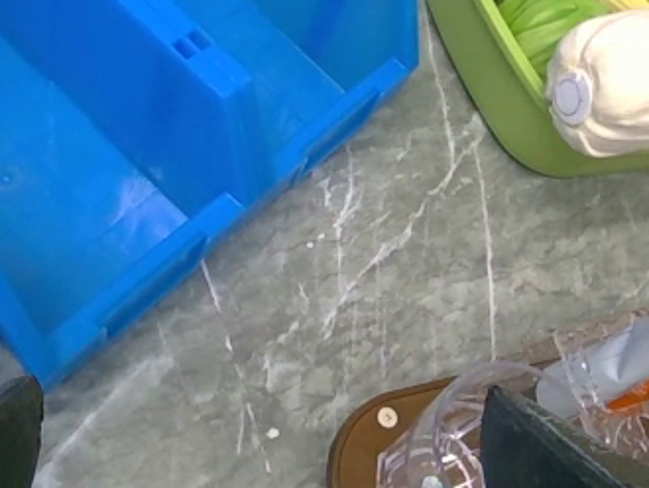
Between the surface at [130, 24] and the surface at [535, 266], the one that lies farther from the camera is the surface at [535, 266].
In camera coordinates, the surface at [205, 294] has a depth of 441 mm.
Looking through the camera, the surface at [93, 453] is about 382 mm away.
The segment joining the surface at [205, 294] and the surface at [130, 24] has a length of 151 mm.
In camera coordinates, the surface at [77, 52] has a depth of 425 mm.
The surface at [392, 138] appears at a camera distance of 537 mm.
The surface at [28, 146] lies at roughly 441 mm from the camera.
The surface at [535, 266] lies at a distance from the surface at [77, 52] of about 321 mm.
